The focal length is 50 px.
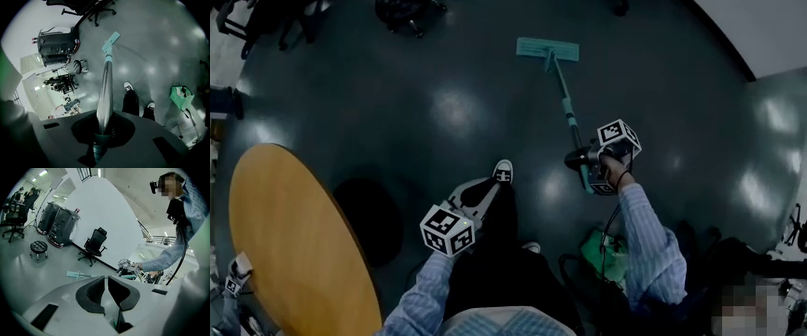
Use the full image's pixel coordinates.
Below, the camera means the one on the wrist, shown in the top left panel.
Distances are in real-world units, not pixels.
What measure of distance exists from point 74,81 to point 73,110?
2097 mm

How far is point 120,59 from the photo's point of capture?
2.098 feet

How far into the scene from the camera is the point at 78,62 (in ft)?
3.04

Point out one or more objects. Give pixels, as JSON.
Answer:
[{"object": "silver handle", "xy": [105, 88]}]

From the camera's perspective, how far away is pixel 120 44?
0.56 metres

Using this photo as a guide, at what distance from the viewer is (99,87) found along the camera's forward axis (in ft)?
3.57

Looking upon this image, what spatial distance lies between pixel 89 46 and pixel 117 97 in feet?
3.90

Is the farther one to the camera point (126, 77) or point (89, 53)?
point (89, 53)

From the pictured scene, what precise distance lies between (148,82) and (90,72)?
1.10 meters

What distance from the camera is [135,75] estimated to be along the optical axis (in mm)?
603

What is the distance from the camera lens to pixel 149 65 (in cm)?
45.8

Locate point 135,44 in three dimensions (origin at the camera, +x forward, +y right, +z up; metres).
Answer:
(0.460, 0.383, 0.511)

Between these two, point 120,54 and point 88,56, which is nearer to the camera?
point 120,54

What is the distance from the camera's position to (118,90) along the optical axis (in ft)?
2.72

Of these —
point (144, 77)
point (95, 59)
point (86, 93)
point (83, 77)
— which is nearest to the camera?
point (144, 77)

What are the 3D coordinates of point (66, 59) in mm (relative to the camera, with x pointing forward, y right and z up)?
(1528, -1459, 977)

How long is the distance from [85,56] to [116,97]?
113.7 cm

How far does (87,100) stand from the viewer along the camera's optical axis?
65.73 inches
